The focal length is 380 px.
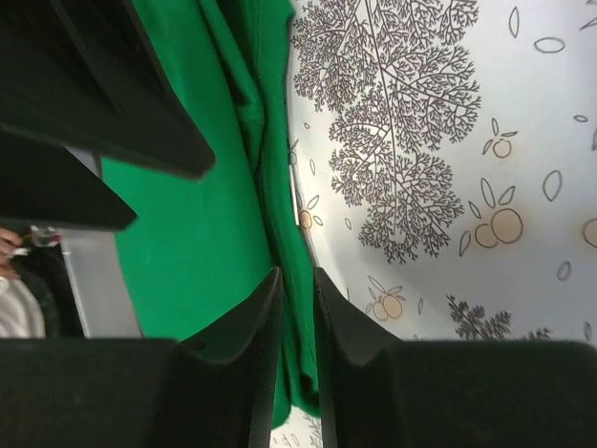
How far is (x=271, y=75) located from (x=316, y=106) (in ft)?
0.094

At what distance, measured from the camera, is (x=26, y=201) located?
147 mm

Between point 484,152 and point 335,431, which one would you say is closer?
point 335,431

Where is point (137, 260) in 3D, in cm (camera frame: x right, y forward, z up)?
(-11.6, 27.0, -2.6)

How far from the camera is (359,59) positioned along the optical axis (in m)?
0.149

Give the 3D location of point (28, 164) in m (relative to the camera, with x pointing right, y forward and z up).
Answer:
(-0.111, 0.153, 0.024)

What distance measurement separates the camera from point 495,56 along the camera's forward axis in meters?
0.113

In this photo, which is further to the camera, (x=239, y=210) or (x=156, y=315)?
(x=156, y=315)

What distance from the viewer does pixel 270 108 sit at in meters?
0.184

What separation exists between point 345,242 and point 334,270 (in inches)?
0.68

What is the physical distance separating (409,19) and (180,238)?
0.174m

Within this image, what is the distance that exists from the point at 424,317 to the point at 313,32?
130 mm

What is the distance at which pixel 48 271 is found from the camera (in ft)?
3.313

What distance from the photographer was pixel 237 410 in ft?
0.180

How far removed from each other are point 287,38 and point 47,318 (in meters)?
1.063

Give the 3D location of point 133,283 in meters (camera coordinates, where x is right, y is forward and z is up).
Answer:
(-0.124, 0.280, -0.044)

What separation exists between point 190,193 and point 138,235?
0.237 ft

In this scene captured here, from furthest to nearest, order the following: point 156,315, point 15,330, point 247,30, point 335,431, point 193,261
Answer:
point 15,330 → point 156,315 → point 193,261 → point 247,30 → point 335,431

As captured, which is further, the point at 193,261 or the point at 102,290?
the point at 102,290

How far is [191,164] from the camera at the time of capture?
127 mm

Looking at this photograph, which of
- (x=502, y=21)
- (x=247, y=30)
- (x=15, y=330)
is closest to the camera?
(x=502, y=21)

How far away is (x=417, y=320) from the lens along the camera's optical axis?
5.97 inches

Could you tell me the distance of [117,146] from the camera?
0.350 ft
